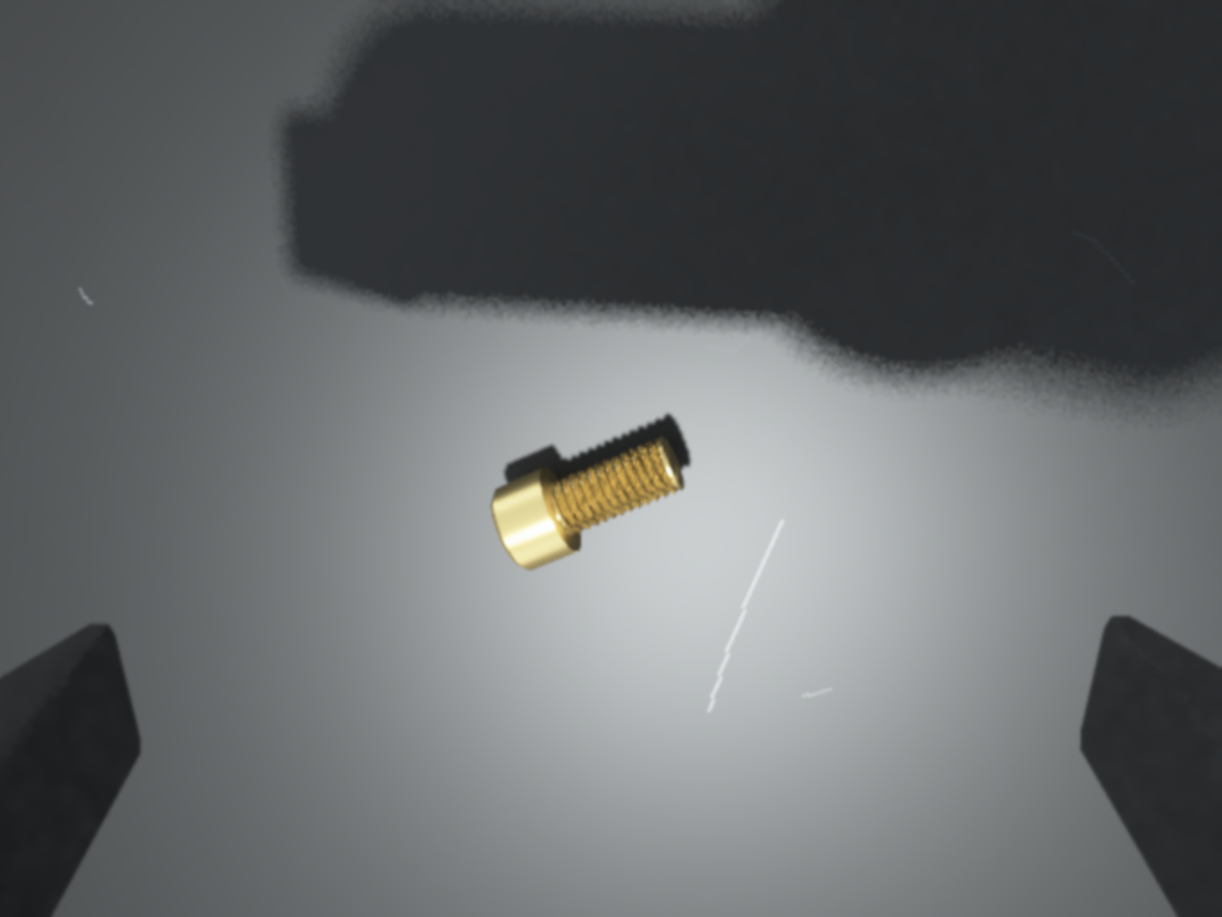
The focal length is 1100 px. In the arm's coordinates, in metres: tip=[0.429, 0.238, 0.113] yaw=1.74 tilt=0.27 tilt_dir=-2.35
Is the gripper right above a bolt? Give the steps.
Bolt: at (562, 510)
Going straight down, the gripper lands at: (689, 467)
Gap right in the image ≈ -0.024 m
Gap up in the image ≈ -0.006 m
Image right, in the arm's axes = (cos(yaw), sin(yaw)) = (cos(1.74), sin(1.74)) = (-0.168, 0.986)
Image up, in the arm's axes = (-sin(yaw), cos(yaw)) = (-0.986, -0.168)
Move = gap right · image right + gap up · image up = -0.024 · (-0.168, 0.986) + (-0.006) · (-0.986, -0.168) = (0.010, -0.023) m
New position = tip + move = (0.429, 0.238) + (0.010, -0.023) = (0.439, 0.215) m
Distance to move = √(0.010² + (-0.023)²) = 0.025 m
Lined up (within 0.02 m)? 0.025 ≥ 0.02, so no
